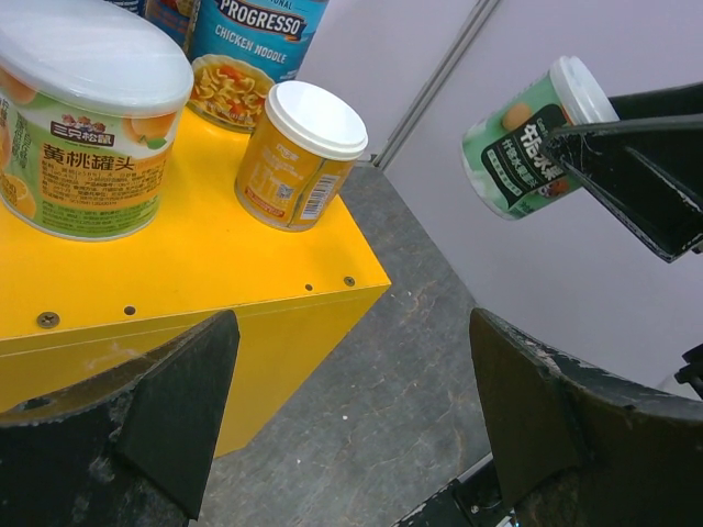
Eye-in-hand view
The white lid at x=311, y=115 sits 14.7 centimetres from the gripper's fingertips.
To bring the tool in line with the can at x=309, y=139, nudge it left.
In the gripper's forward direction, the gap from the tips to the can at x=309, y=139 measures 12.5 centimetres.
